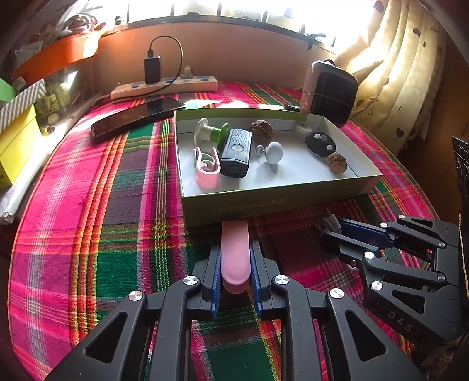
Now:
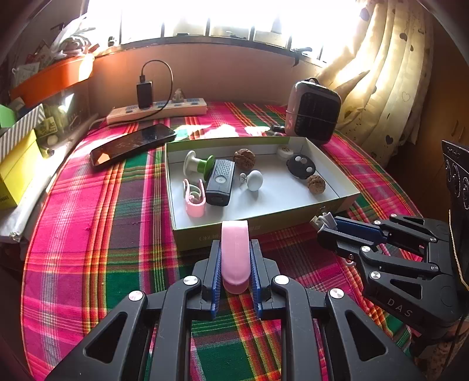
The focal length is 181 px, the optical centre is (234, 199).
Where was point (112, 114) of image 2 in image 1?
[116, 90]
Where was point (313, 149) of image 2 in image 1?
[331, 129]
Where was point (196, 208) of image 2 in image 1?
[209, 177]
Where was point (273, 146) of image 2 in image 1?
[290, 122]
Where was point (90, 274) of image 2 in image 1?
[80, 254]
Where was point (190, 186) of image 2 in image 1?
[202, 154]
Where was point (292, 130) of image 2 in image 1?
[308, 110]
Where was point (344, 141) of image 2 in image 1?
[358, 128]
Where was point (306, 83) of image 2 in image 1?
[323, 62]
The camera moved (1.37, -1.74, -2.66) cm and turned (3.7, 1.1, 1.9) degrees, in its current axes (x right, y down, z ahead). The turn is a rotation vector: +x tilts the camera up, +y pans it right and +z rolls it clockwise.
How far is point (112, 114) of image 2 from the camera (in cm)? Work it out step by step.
Same point in image 1: (116, 90)
Lens distortion: too large to triangulate
Depth by eye ≈ 33.8 cm
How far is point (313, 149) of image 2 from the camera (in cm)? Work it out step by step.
Same point in image 1: (331, 129)
Lens distortion: too large to triangulate
Depth by eye ≈ 28.4 cm
